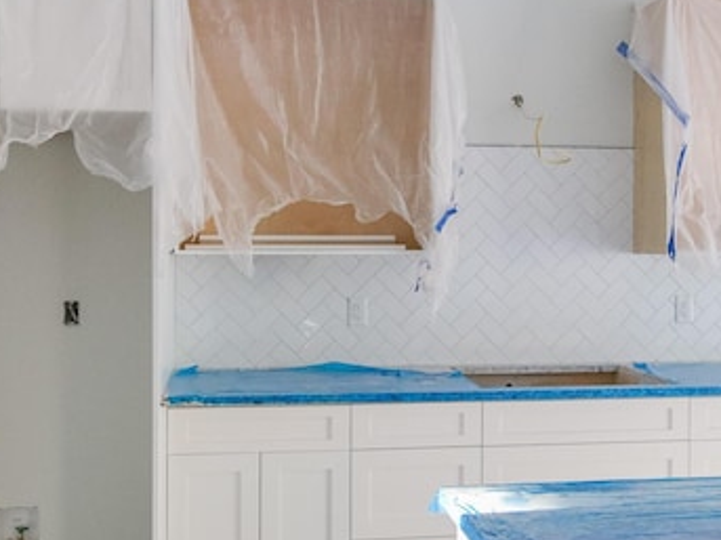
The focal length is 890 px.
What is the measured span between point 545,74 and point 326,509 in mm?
1781

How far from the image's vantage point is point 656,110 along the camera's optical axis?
10.5 feet

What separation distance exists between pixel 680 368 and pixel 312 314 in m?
1.37

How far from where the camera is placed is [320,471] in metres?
2.79

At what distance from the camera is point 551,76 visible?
3363mm

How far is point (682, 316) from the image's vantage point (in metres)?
3.43

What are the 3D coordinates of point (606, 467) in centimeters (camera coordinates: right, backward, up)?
(80, -290, -64)

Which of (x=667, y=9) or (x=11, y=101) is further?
(x=667, y=9)

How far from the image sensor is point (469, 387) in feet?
9.52

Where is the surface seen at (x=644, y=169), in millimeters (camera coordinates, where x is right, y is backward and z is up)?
(1061, -3315, 377)

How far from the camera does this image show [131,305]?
10.5 feet

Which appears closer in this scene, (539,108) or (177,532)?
(177,532)

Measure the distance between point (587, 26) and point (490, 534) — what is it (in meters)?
2.38

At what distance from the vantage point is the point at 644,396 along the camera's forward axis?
114 inches

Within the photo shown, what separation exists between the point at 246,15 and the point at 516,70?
1032 millimetres

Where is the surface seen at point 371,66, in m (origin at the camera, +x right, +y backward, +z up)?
(0.04, -3.08, 0.71)

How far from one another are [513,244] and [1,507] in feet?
6.77

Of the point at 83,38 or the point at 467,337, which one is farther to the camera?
the point at 467,337

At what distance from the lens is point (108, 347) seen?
3198 millimetres

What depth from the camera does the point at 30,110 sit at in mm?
2536

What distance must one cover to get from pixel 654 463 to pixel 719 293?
0.87m
